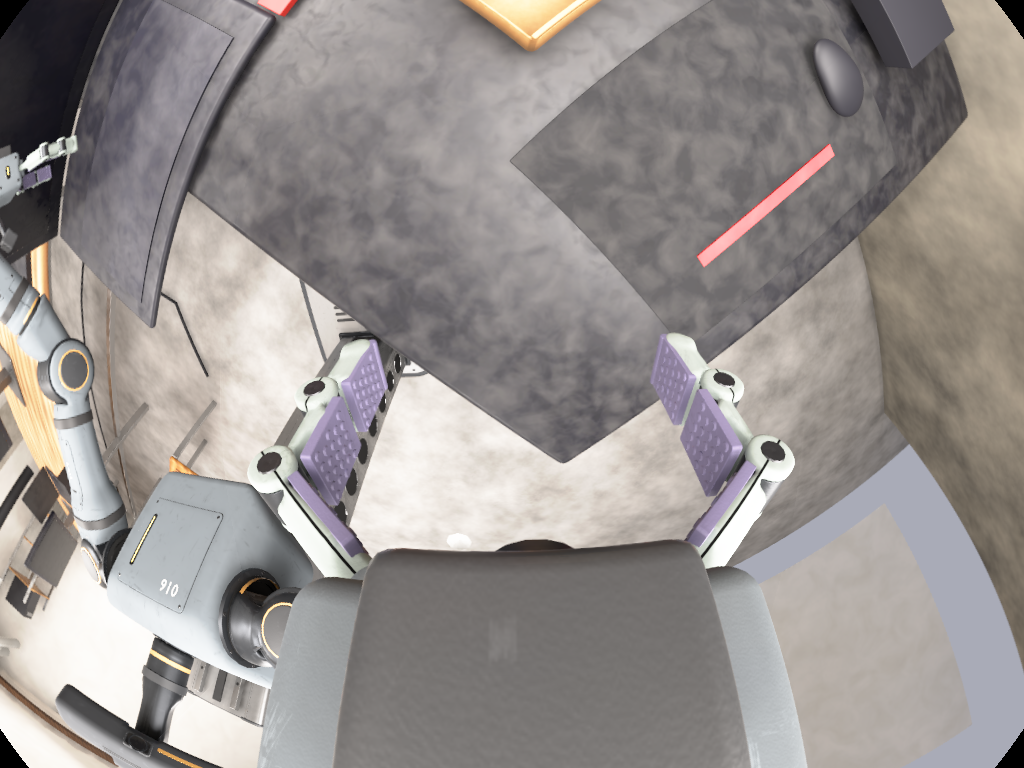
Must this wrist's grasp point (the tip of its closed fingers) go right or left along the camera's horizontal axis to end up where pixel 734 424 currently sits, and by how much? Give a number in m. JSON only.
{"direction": "right", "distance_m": 0.061}

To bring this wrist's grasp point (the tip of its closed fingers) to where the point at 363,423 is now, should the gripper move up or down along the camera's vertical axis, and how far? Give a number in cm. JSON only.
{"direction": "down", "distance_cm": 2.3}

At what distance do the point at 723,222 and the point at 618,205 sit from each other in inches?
6.10

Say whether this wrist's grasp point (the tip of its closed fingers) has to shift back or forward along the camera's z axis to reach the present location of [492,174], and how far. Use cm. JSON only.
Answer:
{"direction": "forward", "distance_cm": 25.7}

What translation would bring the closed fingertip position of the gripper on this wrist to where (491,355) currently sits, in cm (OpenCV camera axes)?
(-3.3, -3.3, 41.4)

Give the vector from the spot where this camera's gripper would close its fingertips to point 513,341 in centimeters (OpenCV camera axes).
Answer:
(0.0, -5.2, 39.9)

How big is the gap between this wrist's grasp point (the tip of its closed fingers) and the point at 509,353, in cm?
41.4

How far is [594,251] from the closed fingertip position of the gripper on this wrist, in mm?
371

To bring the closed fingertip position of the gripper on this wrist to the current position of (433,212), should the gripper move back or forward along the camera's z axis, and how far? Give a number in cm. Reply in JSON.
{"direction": "forward", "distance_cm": 28.4}

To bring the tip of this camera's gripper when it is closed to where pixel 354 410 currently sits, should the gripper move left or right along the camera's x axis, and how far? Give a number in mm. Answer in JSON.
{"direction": "left", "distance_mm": 56}

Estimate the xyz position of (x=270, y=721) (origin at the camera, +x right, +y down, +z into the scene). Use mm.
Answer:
(-32, 45, 27)

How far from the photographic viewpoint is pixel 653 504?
6.793ft

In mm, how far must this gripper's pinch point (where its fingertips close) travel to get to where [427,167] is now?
369

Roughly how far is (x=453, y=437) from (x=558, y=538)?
111.5 cm

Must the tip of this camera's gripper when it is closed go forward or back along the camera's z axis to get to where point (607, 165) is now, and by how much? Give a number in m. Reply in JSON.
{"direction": "forward", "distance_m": 0.243}

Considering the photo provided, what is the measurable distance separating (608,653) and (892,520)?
5090mm

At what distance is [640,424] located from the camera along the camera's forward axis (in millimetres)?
1659

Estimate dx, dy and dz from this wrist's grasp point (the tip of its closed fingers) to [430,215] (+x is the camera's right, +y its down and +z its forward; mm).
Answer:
(-105, -201, 286)

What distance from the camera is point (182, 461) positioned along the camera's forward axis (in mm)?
1925

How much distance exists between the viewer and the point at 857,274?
3.741 feet
